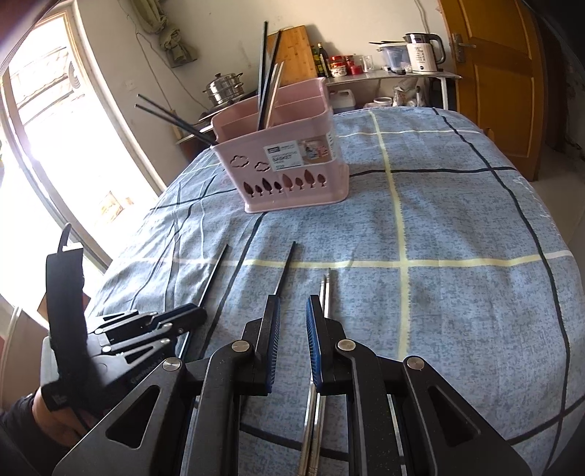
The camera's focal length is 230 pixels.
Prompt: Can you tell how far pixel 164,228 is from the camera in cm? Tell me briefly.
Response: Around 37.7 centimeters.

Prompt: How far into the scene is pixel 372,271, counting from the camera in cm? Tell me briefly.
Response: Pixel 372,271 sits about 18.4 centimeters away.

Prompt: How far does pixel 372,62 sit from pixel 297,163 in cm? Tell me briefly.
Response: That's roughly 142.7 centimeters.

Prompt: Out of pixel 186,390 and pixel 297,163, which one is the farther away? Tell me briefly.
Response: That's pixel 297,163.

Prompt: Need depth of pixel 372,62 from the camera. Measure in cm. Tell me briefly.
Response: It's 101.8 centimeters away.

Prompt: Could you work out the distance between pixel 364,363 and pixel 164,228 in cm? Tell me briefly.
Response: Looks like 41.4 centimeters.

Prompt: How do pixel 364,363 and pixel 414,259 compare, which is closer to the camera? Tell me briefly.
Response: That's pixel 364,363.

